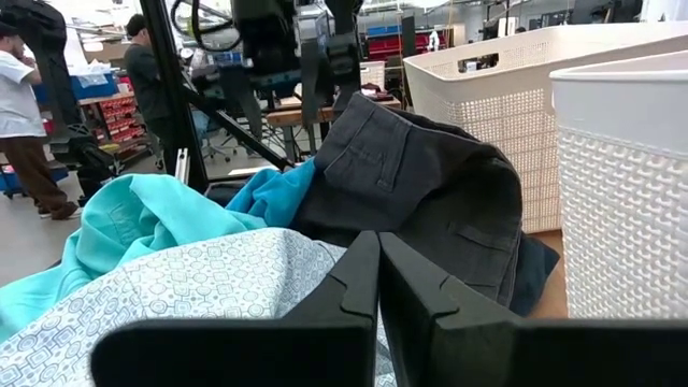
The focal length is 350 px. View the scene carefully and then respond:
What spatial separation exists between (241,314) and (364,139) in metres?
0.230

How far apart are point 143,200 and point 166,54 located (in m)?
0.655

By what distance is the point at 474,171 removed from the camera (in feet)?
1.175

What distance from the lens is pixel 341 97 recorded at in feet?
1.320

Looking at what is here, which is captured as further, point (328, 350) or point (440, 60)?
point (440, 60)

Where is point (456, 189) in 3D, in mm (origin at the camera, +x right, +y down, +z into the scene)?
(118, -6, 367)

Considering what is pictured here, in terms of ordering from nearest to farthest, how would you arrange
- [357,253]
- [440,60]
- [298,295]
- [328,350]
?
[328,350]
[357,253]
[298,295]
[440,60]

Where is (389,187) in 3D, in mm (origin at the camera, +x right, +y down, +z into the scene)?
(45, -8, 350)

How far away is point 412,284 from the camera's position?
0.233ft

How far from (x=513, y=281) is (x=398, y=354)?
28.9 cm

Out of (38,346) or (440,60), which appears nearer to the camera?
(38,346)

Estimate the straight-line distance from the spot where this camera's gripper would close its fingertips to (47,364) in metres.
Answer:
0.151

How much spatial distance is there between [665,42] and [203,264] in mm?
469

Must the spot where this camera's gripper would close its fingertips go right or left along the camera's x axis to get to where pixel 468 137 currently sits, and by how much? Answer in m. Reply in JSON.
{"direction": "right", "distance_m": 0.114}

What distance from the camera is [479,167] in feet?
1.165

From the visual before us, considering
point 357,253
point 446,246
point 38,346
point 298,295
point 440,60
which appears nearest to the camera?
point 357,253

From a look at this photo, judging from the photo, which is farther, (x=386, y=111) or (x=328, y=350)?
(x=386, y=111)

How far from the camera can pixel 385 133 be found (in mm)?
352

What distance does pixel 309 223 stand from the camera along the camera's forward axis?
0.366 metres

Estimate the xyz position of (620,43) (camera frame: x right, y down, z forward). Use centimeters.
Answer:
(40.9, -22.5, 51.1)

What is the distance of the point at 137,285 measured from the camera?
0.185m

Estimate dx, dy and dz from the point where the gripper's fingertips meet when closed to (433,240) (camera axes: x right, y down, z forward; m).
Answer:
(0.079, 0.026, 0.241)

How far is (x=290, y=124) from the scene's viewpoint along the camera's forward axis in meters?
2.624

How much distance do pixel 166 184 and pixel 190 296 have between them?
0.123 m

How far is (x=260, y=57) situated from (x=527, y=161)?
0.325 meters

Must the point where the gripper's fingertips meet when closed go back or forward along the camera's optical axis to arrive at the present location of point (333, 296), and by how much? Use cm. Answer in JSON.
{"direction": "back", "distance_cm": 4.3}

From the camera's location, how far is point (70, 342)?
15.6cm
